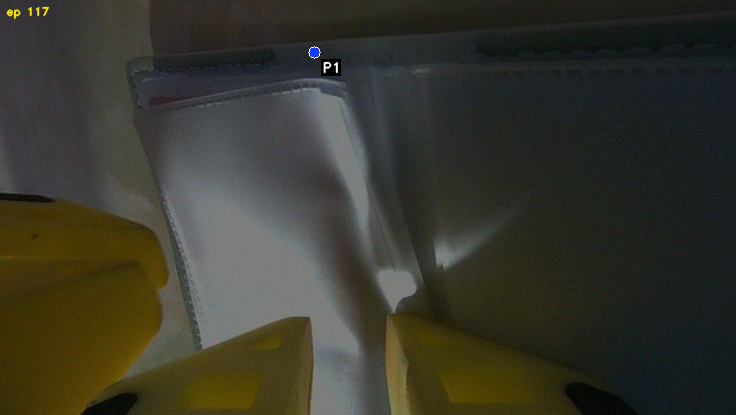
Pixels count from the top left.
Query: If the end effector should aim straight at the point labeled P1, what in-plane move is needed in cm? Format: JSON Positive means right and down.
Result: {"right_cm": -0.7, "down_cm": -5.0}
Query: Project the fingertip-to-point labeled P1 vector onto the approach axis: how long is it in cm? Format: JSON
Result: {"answer_cm": 2.1}
